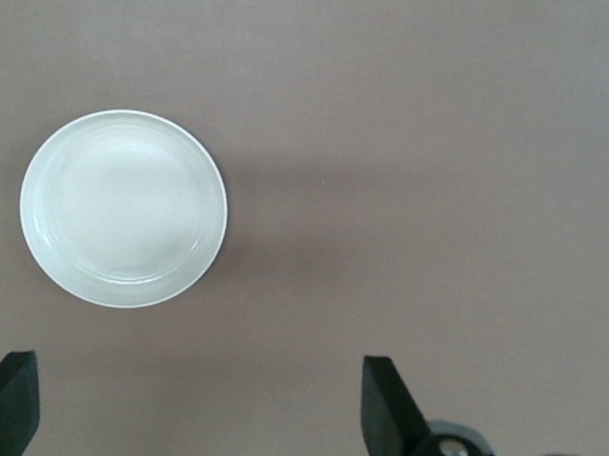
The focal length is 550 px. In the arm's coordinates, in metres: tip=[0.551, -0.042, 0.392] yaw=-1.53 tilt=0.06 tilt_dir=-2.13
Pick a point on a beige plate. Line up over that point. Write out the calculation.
Beige plate: pixel (125, 208)
Where the gripper would land: (207, 172)
Error right in the image: about -0.083 m
Error up in the image: about -0.038 m
Image right, in the arm's axes = (cos(yaw), sin(yaw)) = (cos(-1.53), sin(-1.53)) = (0.041, -0.999)
Image up, in the arm's axes = (-sin(yaw), cos(yaw)) = (0.999, 0.041)
Move = error right * image right + error up * image up = -0.083 * (0.041, -0.999) + (-0.038) * (0.999, 0.041) = (-0.041, 0.081) m
Goal = tip + move = (0.551, -0.042) + (-0.041, 0.081) = (0.510, 0.039) m
Length of the move = sqrt((-0.041)^2 + 0.081^2) = 0.091 m
Lined up already (within 0.02 m)? 0.091 >= 0.02, so no
